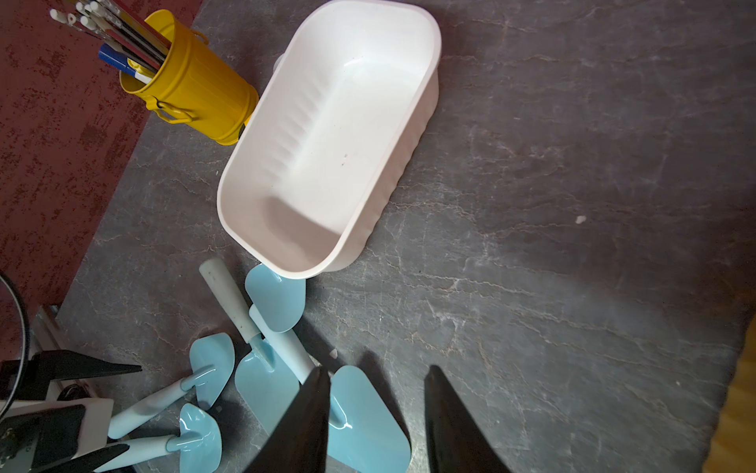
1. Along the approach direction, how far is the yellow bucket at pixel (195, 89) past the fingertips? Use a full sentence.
The fingertips would draw even with the yellow bucket at pixel (195, 89) after a forward move of 0.271 metres.
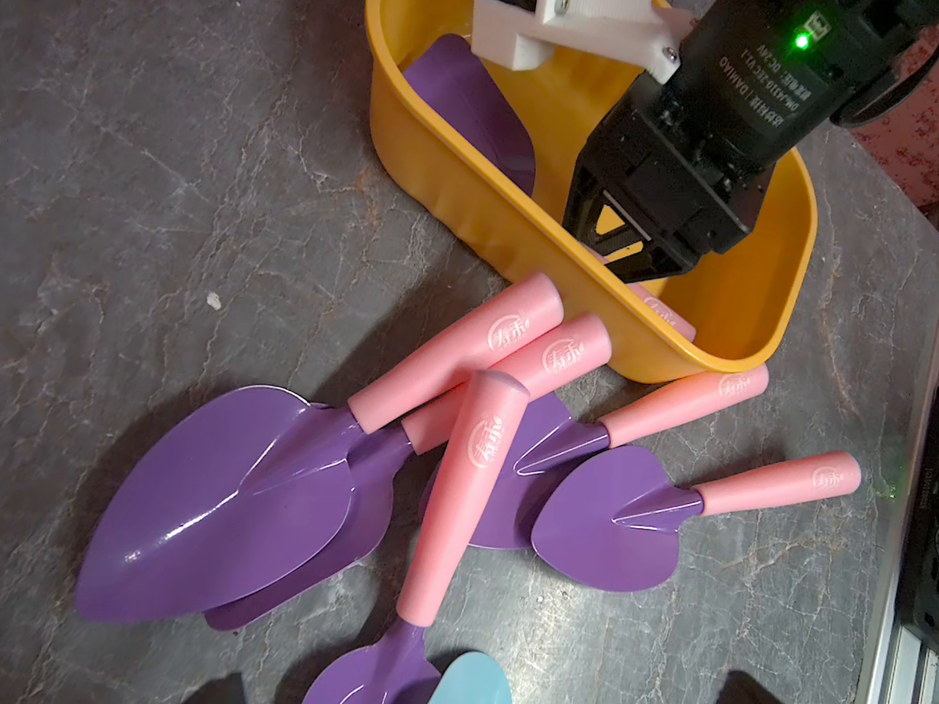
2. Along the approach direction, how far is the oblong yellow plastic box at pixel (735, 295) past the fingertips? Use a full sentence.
The fingertips would draw even with the oblong yellow plastic box at pixel (735, 295) after a forward move of 0.227 metres.
